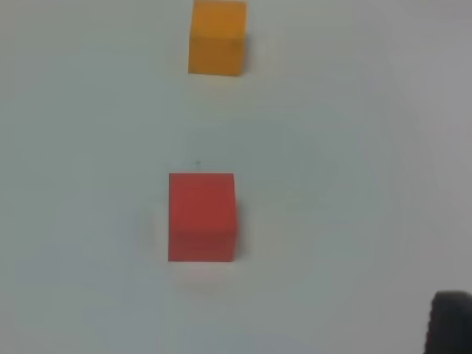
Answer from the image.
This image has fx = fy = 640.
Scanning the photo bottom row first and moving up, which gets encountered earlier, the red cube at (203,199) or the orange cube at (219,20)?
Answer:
The red cube
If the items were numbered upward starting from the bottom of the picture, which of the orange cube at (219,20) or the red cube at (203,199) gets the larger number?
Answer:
The orange cube
